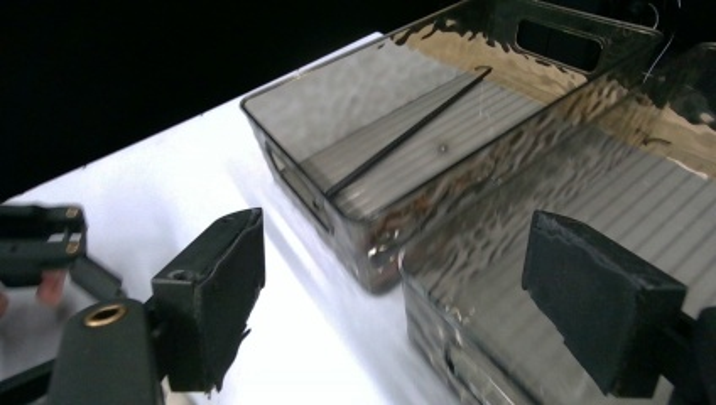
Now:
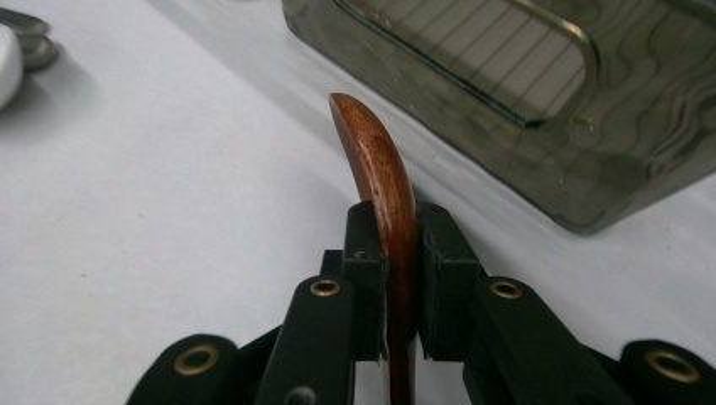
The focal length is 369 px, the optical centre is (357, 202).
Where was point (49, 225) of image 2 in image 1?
out of view
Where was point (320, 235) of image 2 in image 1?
out of view
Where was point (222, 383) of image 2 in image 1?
on the gripper
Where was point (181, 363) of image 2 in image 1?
on the gripper
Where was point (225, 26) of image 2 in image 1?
out of view
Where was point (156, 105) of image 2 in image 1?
out of view
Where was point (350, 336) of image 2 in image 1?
on the gripper
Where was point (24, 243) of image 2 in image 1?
out of view
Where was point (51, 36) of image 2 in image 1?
out of view
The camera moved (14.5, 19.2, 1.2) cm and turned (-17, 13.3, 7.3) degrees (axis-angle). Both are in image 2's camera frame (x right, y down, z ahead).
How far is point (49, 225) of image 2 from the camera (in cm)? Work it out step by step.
Match in image 1: out of view, so can't triangulate
Depth by eye ~ 12.7 cm
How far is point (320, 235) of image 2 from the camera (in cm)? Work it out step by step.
Match in image 1: out of view, so can't triangulate
Depth by eye ~ 12.3 cm
